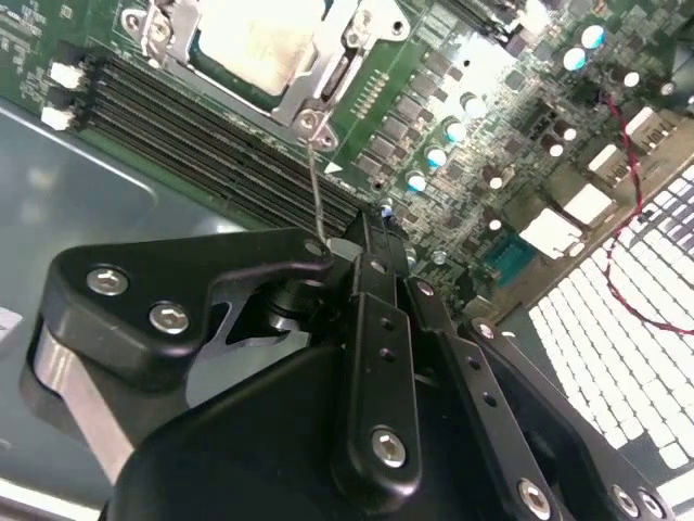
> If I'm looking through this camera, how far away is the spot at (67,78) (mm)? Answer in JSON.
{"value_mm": 174}
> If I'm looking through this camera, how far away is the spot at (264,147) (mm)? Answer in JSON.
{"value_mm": 201}
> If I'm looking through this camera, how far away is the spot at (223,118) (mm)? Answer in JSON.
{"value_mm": 195}
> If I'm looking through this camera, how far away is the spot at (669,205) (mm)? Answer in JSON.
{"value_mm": 160}
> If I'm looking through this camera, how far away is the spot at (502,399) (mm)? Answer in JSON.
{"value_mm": 85}
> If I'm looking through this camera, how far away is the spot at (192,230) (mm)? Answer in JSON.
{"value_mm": 212}
